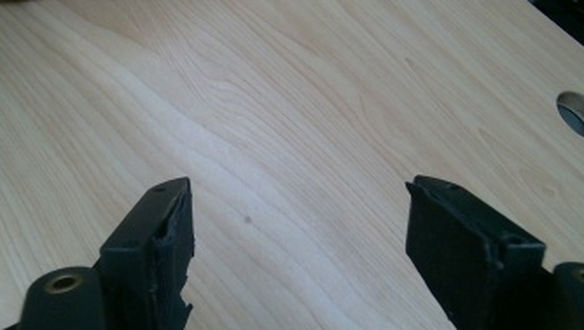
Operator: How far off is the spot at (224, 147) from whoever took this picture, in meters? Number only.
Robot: 0.219
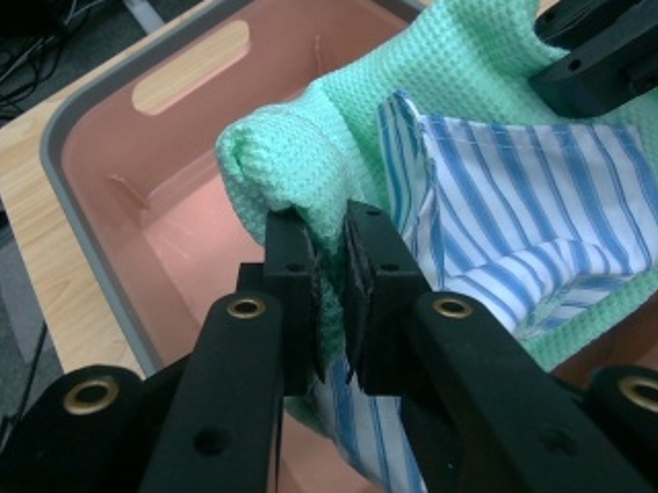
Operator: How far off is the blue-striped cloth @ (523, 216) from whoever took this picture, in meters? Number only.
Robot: 0.126
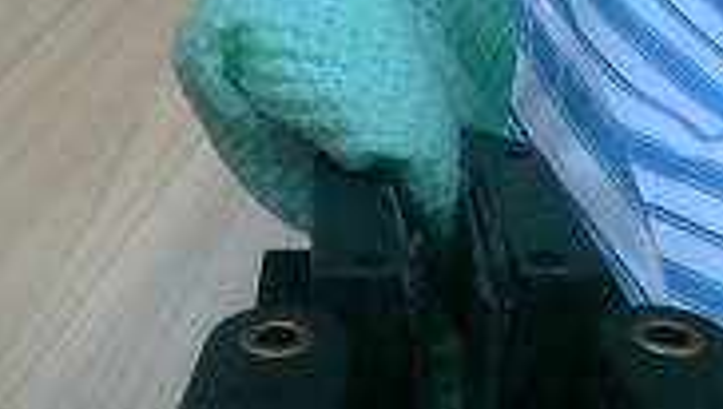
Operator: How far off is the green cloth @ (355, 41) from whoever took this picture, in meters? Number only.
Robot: 0.097
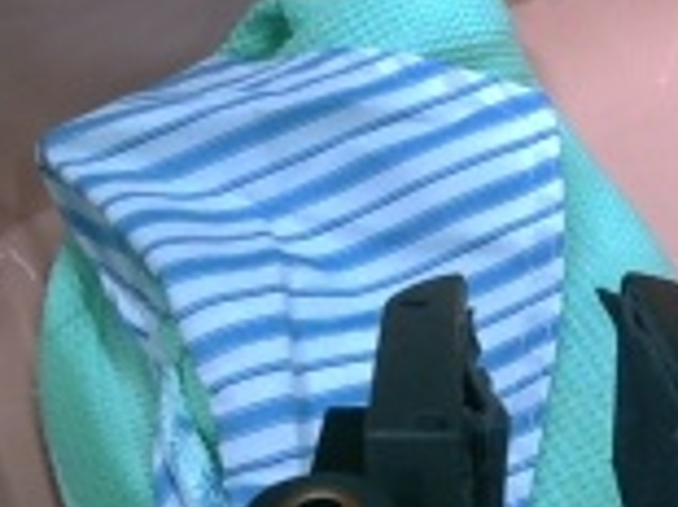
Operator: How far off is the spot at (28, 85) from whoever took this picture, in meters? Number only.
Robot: 0.217
